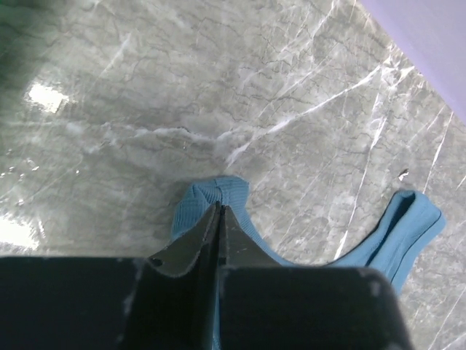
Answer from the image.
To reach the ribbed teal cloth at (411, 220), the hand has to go right.
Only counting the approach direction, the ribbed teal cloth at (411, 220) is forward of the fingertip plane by 6.8 centimeters.
